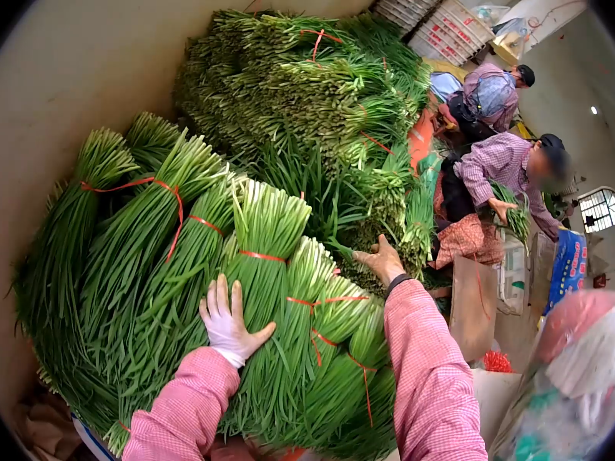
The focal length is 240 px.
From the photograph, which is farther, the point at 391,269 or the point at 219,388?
the point at 391,269

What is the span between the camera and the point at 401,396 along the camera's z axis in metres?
0.24

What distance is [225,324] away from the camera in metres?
0.36

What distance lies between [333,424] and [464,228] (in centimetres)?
92.7

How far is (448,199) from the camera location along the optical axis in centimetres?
105.1

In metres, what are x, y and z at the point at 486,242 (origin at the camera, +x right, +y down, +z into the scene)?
(0.929, 0.061, 0.961)

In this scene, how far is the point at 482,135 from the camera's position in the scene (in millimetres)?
1400

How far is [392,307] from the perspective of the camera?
0.34 metres

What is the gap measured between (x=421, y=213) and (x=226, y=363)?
0.74m

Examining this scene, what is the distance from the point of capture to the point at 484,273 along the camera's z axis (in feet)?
2.81

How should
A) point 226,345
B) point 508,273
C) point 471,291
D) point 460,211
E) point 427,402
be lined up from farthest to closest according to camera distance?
1. point 508,273
2. point 460,211
3. point 471,291
4. point 226,345
5. point 427,402

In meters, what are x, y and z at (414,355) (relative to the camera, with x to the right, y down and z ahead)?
(0.147, 0.171, 0.266)

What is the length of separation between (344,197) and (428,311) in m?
0.38

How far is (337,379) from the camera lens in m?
0.44

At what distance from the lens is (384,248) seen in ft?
1.47

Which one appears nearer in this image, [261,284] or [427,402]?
[427,402]

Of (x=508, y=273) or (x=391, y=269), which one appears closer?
(x=391, y=269)

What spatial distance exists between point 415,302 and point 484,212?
106.9 cm

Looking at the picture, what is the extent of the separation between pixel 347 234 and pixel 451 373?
59.4 cm

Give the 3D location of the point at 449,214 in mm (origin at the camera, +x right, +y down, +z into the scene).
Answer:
(737, -86, 1061)

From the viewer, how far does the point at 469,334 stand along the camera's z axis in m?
0.74

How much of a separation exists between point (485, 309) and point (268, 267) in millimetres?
1038

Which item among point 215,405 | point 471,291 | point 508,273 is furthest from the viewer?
point 508,273
